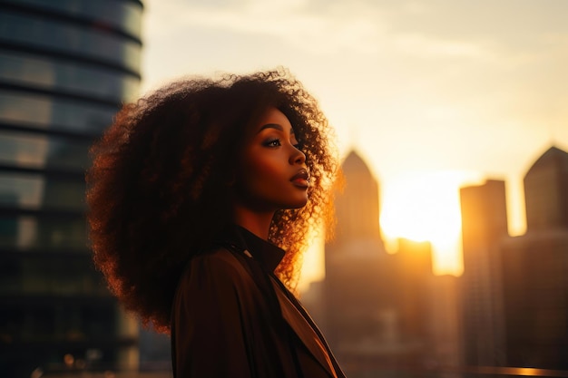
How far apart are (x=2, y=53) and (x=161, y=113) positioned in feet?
123

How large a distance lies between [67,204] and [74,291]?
502 centimetres

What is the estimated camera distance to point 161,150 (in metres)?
2.13

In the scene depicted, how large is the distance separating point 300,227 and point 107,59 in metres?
38.8

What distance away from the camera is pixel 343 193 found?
2902 mm

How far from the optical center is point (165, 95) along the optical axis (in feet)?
7.57

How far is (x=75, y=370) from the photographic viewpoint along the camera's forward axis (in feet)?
55.3

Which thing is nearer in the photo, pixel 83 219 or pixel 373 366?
pixel 373 366

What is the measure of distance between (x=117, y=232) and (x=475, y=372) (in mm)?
6728

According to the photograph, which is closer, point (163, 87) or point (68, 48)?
point (163, 87)

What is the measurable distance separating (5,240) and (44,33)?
38.5 feet

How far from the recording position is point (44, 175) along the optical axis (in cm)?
3772

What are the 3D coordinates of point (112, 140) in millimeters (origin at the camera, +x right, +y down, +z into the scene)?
(-613, -176, 2379)

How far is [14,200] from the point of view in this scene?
1437 inches

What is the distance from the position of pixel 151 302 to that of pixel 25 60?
37822 millimetres

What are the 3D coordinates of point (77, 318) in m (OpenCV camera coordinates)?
(-11.77, 7.40, 37.84)

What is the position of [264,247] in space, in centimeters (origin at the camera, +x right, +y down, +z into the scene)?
(-6, 19, 210)

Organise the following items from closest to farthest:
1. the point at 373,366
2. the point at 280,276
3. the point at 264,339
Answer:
1. the point at 264,339
2. the point at 280,276
3. the point at 373,366

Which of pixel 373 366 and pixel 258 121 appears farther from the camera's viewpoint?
pixel 373 366

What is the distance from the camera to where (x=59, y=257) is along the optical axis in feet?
124

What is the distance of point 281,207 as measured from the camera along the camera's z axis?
212cm

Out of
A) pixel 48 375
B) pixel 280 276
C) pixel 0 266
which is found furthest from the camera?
pixel 0 266

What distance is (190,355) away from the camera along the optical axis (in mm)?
1650
